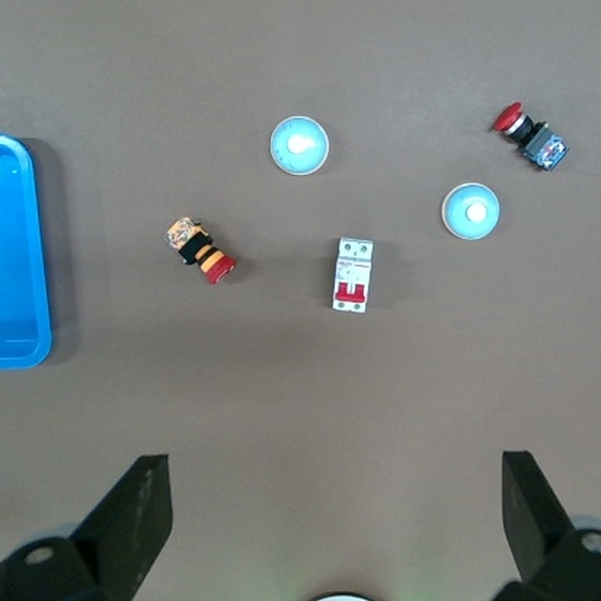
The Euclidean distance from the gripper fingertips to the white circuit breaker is 0.45 m.
